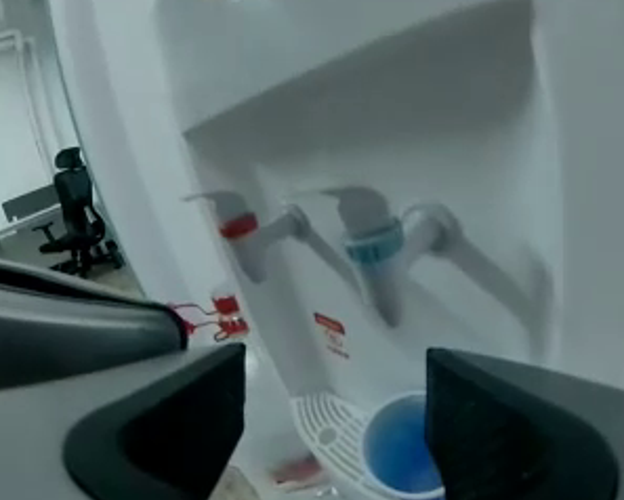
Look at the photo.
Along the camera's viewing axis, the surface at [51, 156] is 109.3 inches out.
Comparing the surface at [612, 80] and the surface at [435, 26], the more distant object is the surface at [435, 26].
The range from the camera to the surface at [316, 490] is 18.9 inches.
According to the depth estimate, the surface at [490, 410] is 2.4 inches from the camera.
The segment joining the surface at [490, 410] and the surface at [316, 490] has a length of 22.0 inches.
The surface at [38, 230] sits 92.7 inches from the camera.
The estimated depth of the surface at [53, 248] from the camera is 95.9 inches.
